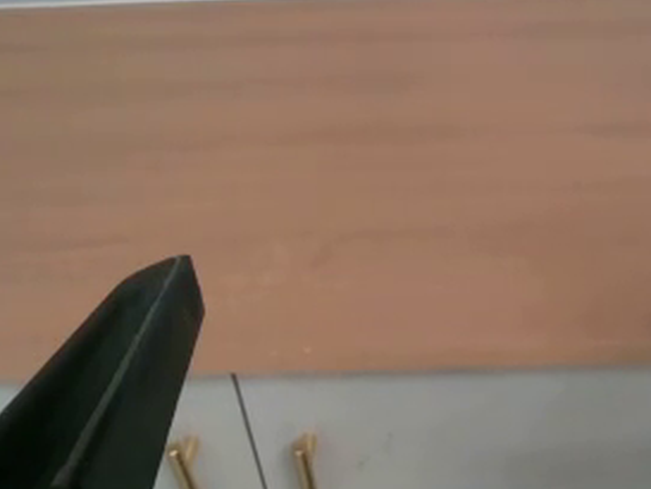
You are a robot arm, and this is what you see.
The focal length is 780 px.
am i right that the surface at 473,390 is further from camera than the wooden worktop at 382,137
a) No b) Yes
a
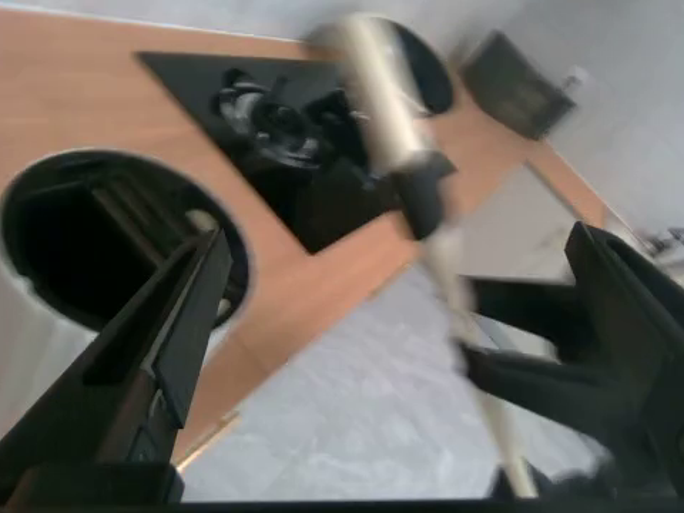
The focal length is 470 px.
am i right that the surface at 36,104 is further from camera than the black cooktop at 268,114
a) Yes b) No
b
